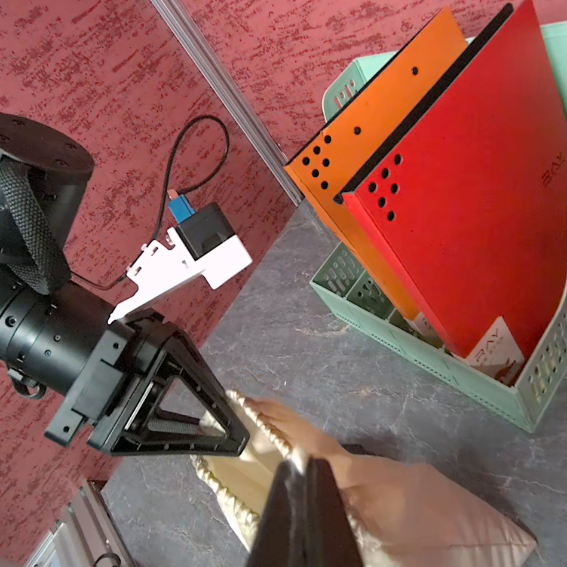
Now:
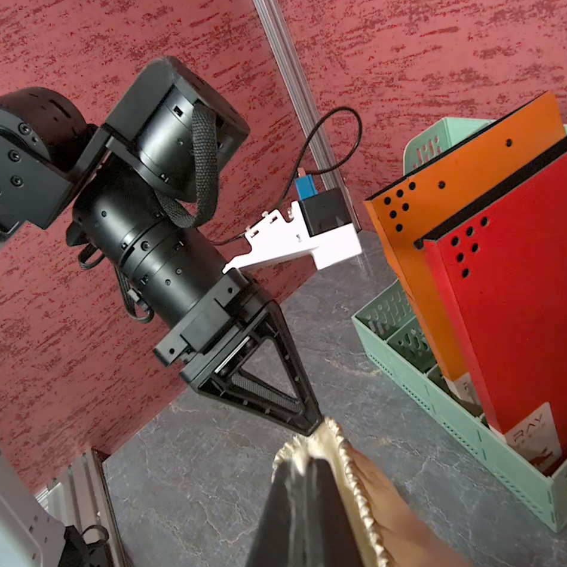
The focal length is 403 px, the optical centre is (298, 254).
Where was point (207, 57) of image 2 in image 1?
[100, 52]
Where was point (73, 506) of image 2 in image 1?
[81, 542]
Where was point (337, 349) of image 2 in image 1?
[305, 316]
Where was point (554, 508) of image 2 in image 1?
[524, 412]
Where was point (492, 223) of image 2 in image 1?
[406, 159]
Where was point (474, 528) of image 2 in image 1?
[459, 450]
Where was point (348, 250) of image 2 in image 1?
moved
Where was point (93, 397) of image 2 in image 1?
hidden
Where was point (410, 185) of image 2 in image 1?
[326, 139]
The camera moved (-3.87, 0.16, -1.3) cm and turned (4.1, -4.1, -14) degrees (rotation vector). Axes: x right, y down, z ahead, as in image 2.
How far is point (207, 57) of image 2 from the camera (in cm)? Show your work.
Same point in image 1: (100, 52)
Lens distortion: small, but non-square pixels can throw off triangulation
Estimated depth ≈ 75.9 cm
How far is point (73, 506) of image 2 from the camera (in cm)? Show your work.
Same point in image 1: (81, 542)
Lens distortion: small, but non-square pixels can throw off triangulation
Estimated depth ≈ 69.0 cm
